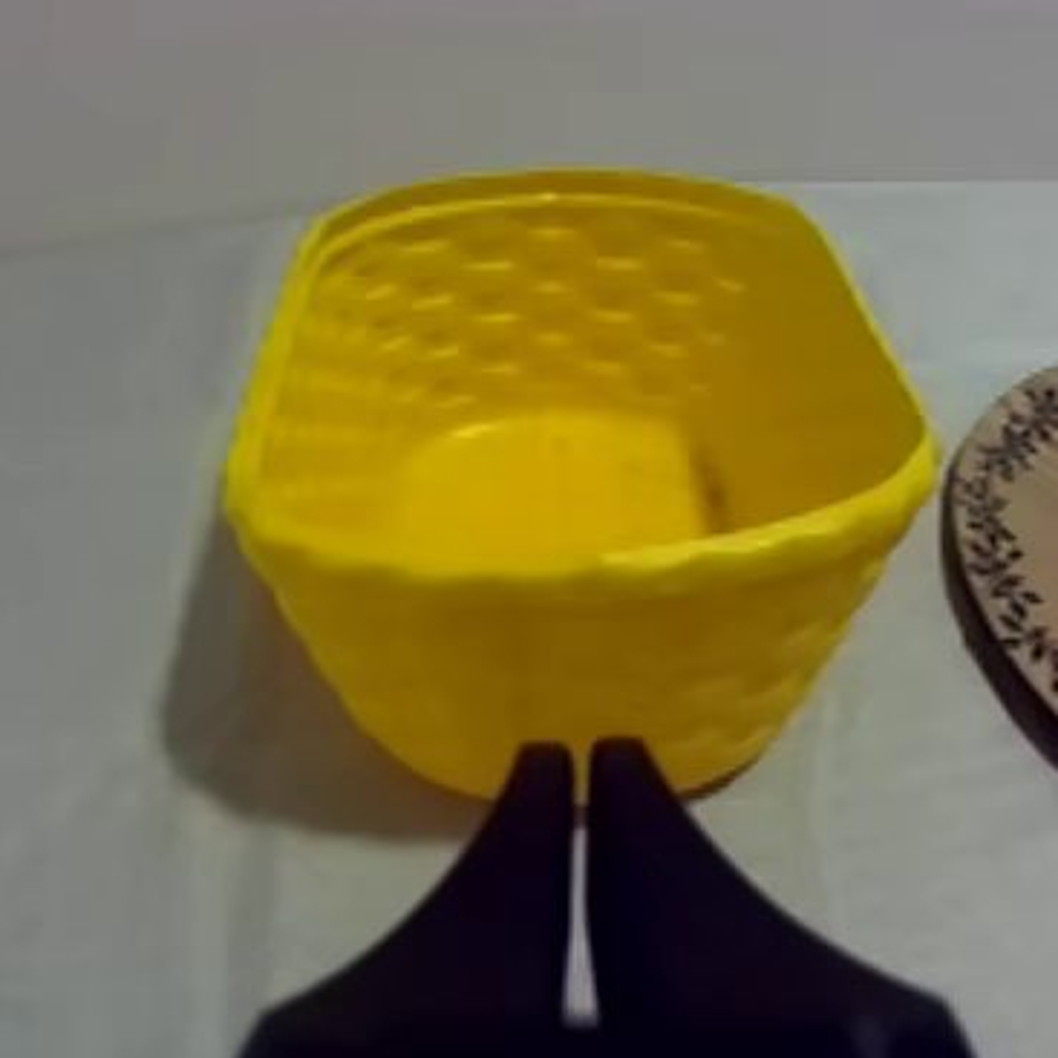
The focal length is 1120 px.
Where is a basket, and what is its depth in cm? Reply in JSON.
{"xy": [580, 465], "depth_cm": 46.0}
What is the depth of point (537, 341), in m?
0.466
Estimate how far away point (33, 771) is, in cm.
34.6
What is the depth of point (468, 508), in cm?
44.2
